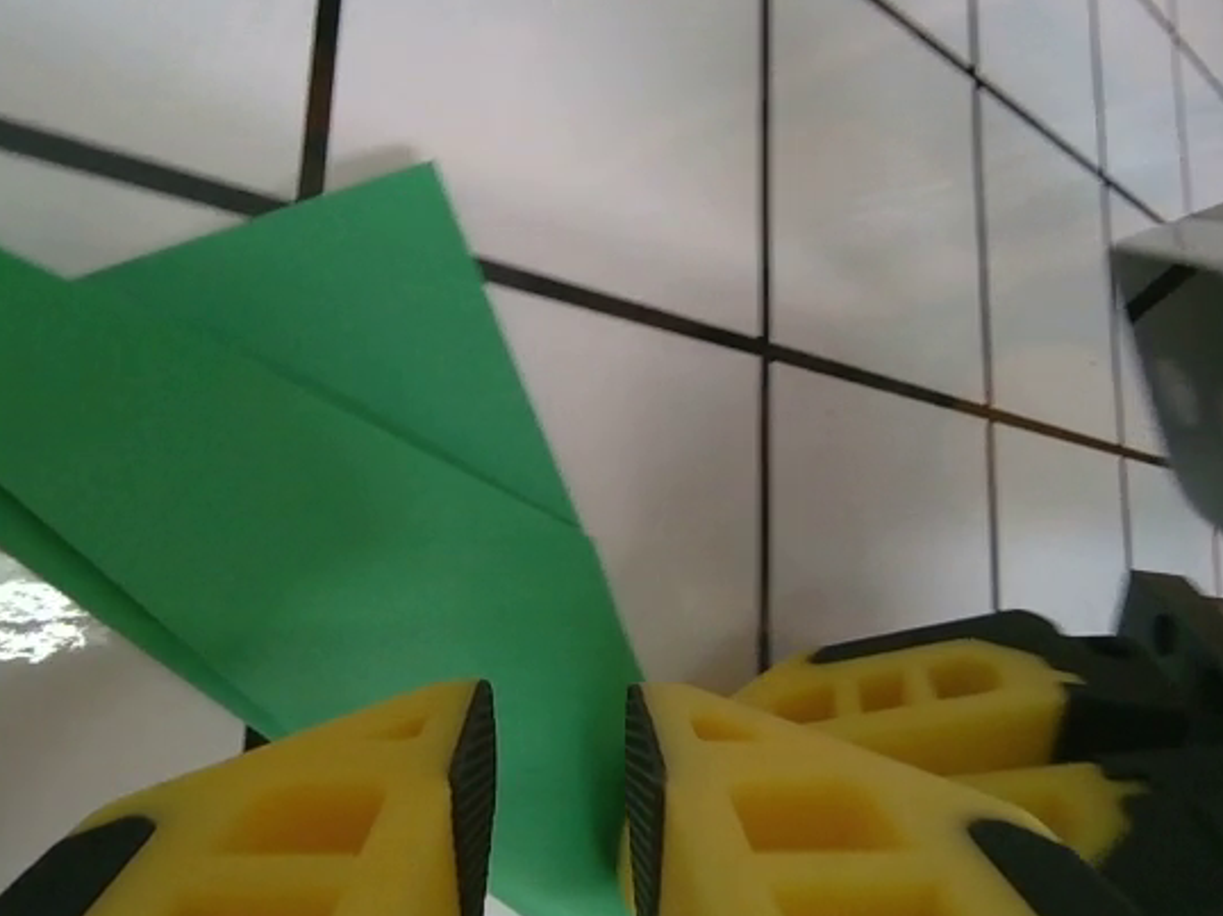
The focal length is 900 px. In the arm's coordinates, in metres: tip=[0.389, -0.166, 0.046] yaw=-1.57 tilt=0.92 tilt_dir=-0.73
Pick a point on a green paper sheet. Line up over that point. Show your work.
Green paper sheet: pixel (362, 498)
Spot straight below the gripper: (391, 687)
Offset right in the image: about -0.006 m
Offset up in the image: about 0.025 m
Image right, in the arm's axes = (cos(yaw), sin(yaw)) = (cos(-1.57), sin(-1.57)) = (0.001, -1.000)
Image up, in the arm's axes = (-sin(yaw), cos(yaw)) = (1.000, 0.001)
Move = offset right * image right + offset up * image up = -0.006 * (0.001, -1.000) + 0.025 * (1.000, 0.001) = (0.025, 0.006) m
Target = tip + move = (0.389, -0.166) + (0.025, 0.006) = (0.414, -0.160) m
Distance to move = sqrt(0.025^2 + 0.006^2) = 0.026 m
Lined up to begin with (within 0.02 m)? 0.026 >= 0.02, so no
